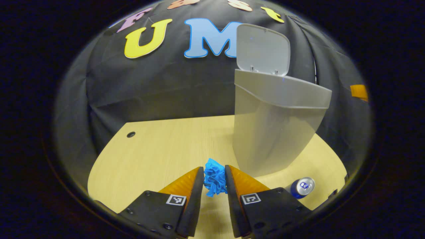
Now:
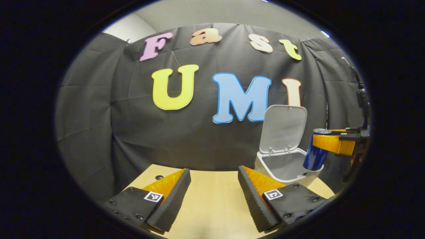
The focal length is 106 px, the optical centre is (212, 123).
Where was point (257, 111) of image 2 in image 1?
[234, 47]
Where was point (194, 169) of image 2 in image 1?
[169, 118]
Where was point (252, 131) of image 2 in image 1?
[231, 68]
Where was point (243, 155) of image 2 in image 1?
[223, 95]
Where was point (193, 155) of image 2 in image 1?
[166, 100]
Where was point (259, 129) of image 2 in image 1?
hidden
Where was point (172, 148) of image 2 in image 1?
[143, 97]
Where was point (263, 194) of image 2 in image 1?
on the gripper
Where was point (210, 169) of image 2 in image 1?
[187, 115]
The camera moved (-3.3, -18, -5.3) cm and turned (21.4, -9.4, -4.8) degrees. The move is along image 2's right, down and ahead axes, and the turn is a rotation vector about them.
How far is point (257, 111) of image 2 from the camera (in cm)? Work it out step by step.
In image 1: (234, 47)
Lens distortion: too large to triangulate
Estimated depth ≈ 58.1 cm
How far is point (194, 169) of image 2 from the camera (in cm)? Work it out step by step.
In image 1: (169, 118)
Lens distortion: too large to triangulate
Estimated depth ≈ 64.3 cm
